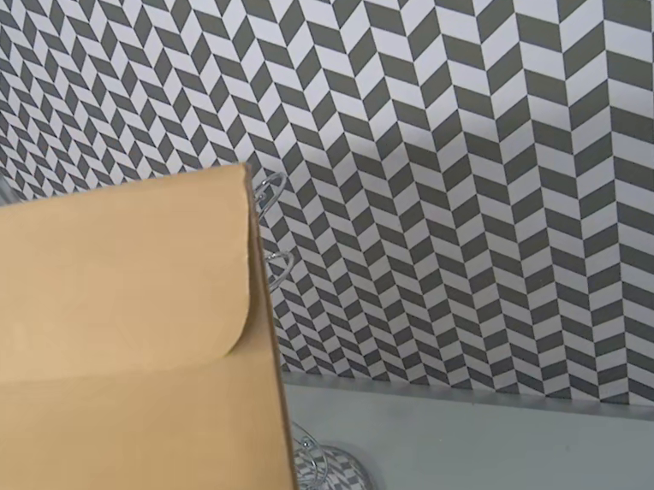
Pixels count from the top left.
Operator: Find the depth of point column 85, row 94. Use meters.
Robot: 0.619 meters
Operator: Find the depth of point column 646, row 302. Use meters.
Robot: 0.551 meters
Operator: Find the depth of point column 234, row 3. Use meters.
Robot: 0.494 meters
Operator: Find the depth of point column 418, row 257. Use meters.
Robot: 0.605 meters
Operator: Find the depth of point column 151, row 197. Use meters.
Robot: 0.133 meters
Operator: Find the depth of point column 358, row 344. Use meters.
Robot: 0.722 meters
